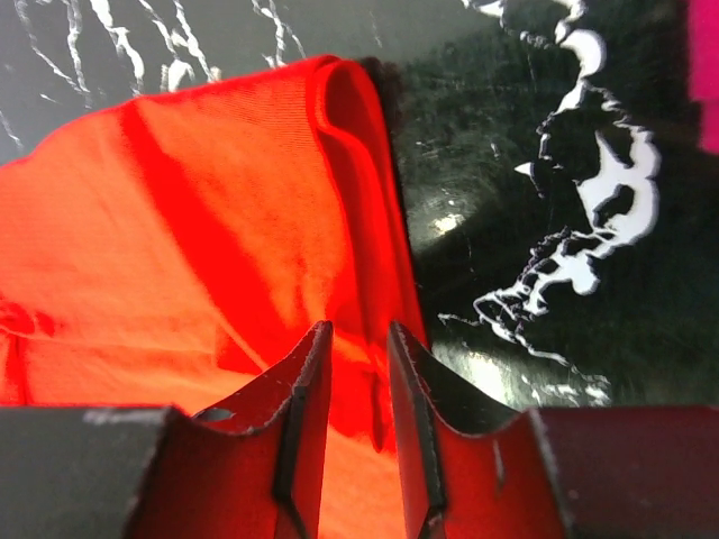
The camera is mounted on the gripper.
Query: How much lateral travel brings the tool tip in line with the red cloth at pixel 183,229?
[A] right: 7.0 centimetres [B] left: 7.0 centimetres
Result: B
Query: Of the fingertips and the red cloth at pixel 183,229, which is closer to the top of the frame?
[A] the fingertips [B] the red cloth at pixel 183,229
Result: B
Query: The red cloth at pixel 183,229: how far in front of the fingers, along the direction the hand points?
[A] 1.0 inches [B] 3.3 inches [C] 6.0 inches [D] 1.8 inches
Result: D
